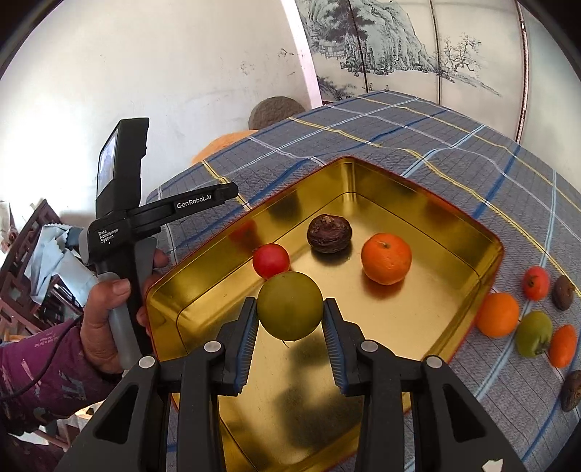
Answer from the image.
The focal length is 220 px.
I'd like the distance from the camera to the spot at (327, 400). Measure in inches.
5.0 inches
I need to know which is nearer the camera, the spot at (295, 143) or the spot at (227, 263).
the spot at (227, 263)
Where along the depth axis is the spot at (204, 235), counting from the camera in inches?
10.2 inches
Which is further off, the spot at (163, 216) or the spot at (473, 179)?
the spot at (473, 179)
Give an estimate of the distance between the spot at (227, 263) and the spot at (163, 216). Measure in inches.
3.0 inches
